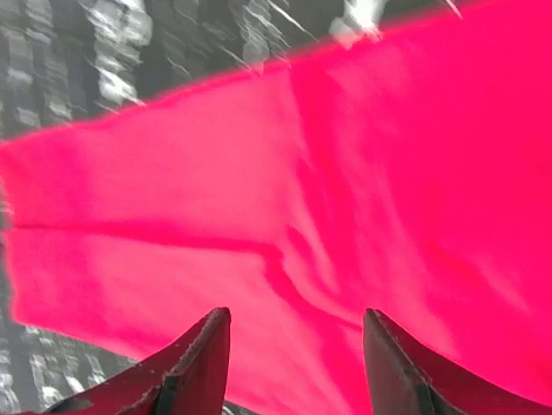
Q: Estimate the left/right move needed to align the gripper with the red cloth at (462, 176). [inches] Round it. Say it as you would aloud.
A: right: three inches
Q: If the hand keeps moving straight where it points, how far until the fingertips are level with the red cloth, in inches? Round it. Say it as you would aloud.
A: three inches
